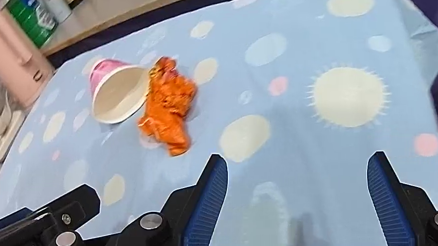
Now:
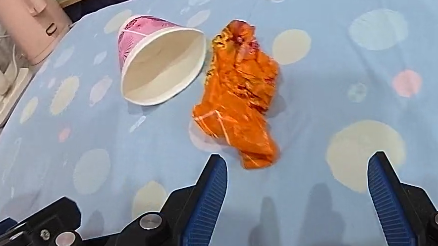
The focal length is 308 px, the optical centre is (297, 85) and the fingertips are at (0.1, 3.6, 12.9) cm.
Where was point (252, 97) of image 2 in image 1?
[171, 107]
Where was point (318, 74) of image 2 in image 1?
[221, 87]
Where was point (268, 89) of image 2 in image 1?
[182, 101]
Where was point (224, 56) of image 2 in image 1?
[155, 82]
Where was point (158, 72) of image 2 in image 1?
[121, 99]
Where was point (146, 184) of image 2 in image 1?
[112, 177]
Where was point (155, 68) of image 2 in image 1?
[119, 96]
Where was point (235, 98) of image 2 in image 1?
[161, 108]
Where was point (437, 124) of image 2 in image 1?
[295, 112]
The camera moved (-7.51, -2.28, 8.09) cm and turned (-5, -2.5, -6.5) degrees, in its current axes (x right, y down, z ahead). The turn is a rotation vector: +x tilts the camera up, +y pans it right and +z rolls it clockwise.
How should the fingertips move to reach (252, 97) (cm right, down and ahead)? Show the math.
In image 1: (171, 107)
Lens distortion: too large to triangulate
Depth: about 19.0 cm
Right of the camera = (x - centre x) * depth / focal length = (252 - 297) * 19.0 / 308 = -2.8 cm
Down from the camera = (y - centre y) * depth / focal length = (97 - 85) * 19.0 / 308 = 0.7 cm
Offset = (right, down, depth) - fingertips = (-2.8, 0.7, 19.0) - (0.1, 3.6, 12.9) = (-2.9, -2.9, 6.1) cm
Between the fingers? no
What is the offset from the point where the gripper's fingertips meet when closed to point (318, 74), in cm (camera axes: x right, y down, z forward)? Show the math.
In image 1: (221, 87)
Lens distortion: small
With the camera's turn undone = (221, 87) rotated by (5, 2.5, 6.5) degrees = (237, 52)
Shift in x = 237 - 318 = -81 px
Pixels from centre = 237 - 297 = -60 px
Depth = (focal length * move right - pixels from centre * move ahead) / shift = (308 * (-7.51) - (-60) * 8.09) / (-81) = (-2313.08 - (-485.4)) / (-81) = -1827.68 / (-81) = 22.6 cm
Right of the camera = (x - centre x) * depth / focal length = (318 - 297) * 22.6 / 308 = 1.5 cm
Down from the camera = (y - centre y) * depth / focal length = (74 - 85) * 22.6 / 308 = -0.8 cm
Offset = (right, down, depth) - fingertips = (1.5, -0.8, 22.6) - (0.1, 3.6, 12.9) = (1.4, -4.4, 9.7) cm
Between the fingers? no
